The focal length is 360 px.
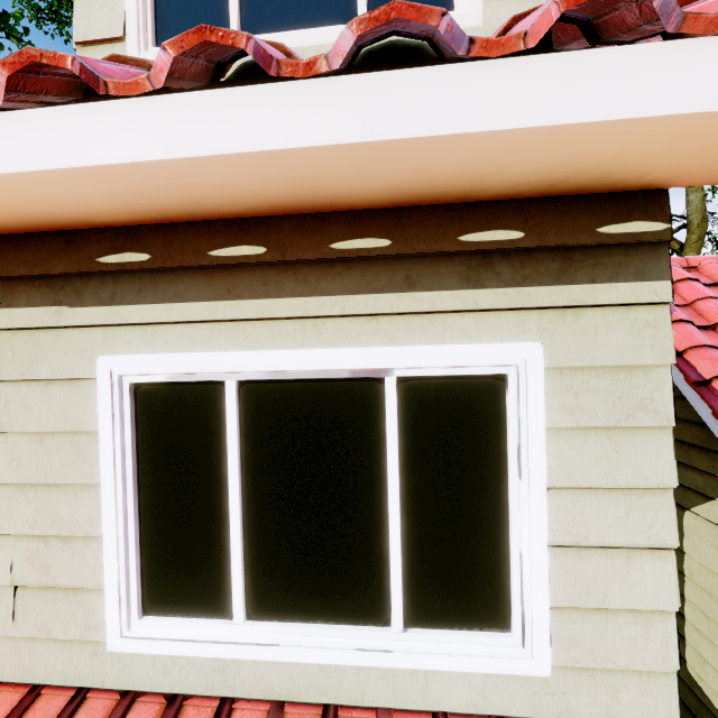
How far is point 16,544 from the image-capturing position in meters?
1.75

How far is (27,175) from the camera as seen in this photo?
1201mm

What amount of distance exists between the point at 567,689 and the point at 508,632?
29cm

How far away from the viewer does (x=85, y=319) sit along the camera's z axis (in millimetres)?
1689

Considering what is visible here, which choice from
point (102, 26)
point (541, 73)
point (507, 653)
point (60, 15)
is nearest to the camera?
point (541, 73)

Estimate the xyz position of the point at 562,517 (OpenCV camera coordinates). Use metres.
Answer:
(0.85, 0.66, 1.50)

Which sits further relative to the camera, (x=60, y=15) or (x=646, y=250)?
(x=60, y=15)

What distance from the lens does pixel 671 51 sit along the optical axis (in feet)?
3.21

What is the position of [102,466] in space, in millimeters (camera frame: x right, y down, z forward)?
(-1207, 504, 1690)

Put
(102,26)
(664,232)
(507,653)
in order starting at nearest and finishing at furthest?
(664,232), (507,653), (102,26)

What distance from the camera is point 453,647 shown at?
155 cm

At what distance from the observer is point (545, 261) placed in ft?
4.90

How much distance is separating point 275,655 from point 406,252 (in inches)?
74.2

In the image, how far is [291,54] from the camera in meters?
1.38

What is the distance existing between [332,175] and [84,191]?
92 centimetres

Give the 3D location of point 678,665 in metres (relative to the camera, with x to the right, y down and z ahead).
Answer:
(1.29, 1.24, 1.45)

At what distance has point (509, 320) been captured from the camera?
1.51 meters

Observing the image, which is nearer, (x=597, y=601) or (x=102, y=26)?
(x=597, y=601)

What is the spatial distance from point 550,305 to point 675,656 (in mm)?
1512

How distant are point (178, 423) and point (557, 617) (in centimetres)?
187

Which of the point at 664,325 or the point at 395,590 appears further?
the point at 395,590

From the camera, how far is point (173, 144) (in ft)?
3.68

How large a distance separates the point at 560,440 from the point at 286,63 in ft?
5.46
